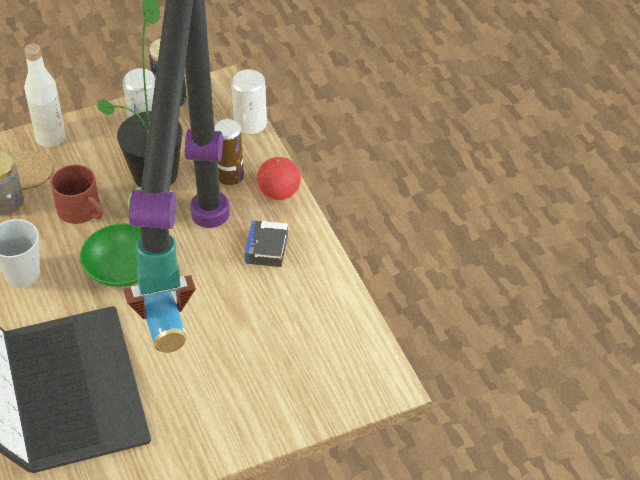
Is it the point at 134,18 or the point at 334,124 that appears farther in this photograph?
the point at 134,18

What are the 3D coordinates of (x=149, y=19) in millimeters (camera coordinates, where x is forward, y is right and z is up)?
(2489, -301, 389)

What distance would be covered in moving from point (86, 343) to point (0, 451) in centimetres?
29.6

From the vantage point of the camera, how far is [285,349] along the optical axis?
2476mm

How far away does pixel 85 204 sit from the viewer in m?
2.645

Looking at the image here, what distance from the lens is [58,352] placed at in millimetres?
2459

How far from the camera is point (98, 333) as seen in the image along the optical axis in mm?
2487

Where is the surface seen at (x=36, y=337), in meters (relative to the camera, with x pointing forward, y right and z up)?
(2.481, -0.498, -0.171)

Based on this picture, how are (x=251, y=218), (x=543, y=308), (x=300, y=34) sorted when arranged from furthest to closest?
(x=300, y=34), (x=543, y=308), (x=251, y=218)

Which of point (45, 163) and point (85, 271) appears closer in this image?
point (85, 271)

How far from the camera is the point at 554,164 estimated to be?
405.5cm

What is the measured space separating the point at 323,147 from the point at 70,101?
786 mm

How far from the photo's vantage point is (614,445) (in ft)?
11.241

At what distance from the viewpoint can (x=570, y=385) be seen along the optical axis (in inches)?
139.54

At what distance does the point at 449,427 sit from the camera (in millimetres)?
3464

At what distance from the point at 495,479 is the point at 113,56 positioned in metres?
1.855

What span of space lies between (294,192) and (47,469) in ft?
2.354
